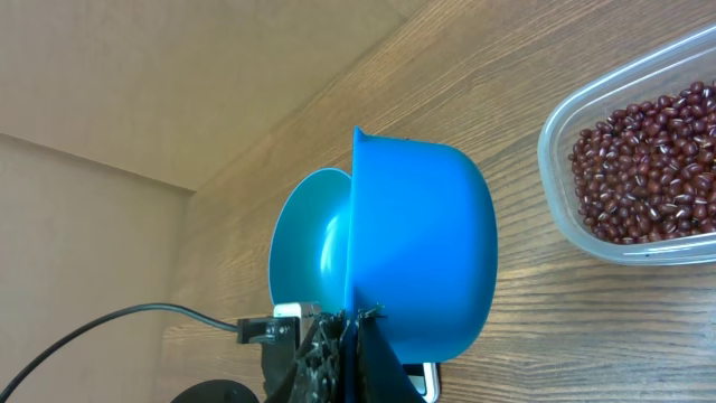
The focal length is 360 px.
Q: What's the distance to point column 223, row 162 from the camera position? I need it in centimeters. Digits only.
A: 89.0
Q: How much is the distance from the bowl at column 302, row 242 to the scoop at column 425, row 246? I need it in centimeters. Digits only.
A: 35.1
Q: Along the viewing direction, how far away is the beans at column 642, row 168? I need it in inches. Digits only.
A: 8.6
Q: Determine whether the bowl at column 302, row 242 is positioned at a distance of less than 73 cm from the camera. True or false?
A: True
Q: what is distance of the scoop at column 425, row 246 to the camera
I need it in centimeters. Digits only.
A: 9.7
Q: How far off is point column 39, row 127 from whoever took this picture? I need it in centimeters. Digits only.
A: 75.2
